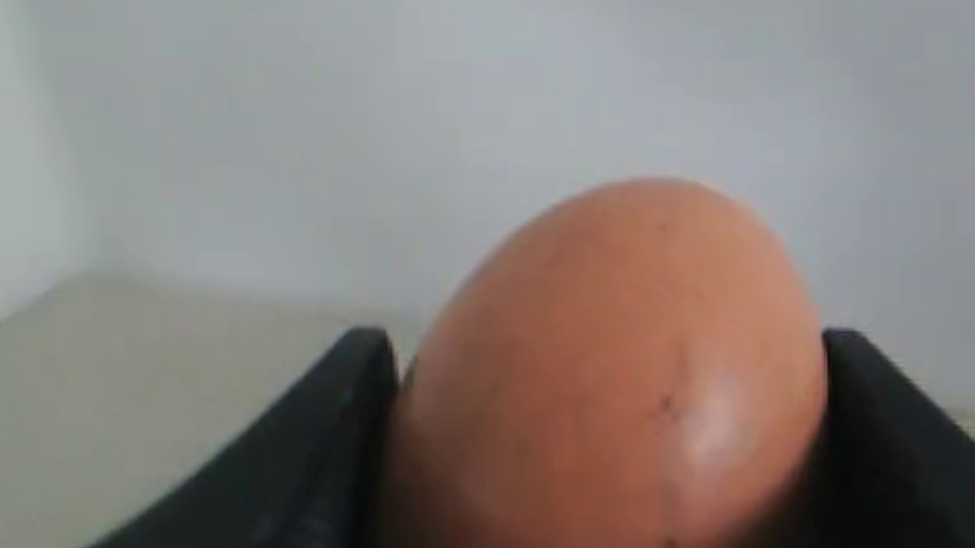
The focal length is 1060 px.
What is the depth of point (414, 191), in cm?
66.0
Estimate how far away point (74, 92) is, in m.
0.770
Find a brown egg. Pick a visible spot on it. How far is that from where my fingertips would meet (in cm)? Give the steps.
Where the fingertips would meet: at (603, 404), depth: about 12.0 cm
Brown egg: at (607, 412), depth: about 9.4 cm
Ahead = object depth - fingertip depth = 9.4 - 12.0 = -2.6 cm
Right of the fingertips: about 0.1 cm
Down from the fingertips: about -0.6 cm
Distance = sqrt(ahead^2 + right^2 + down^2) = sqrt((-2.6)^2 + 0.1^2 + (-0.6)^2) = 2.7 cm
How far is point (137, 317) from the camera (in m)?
0.764
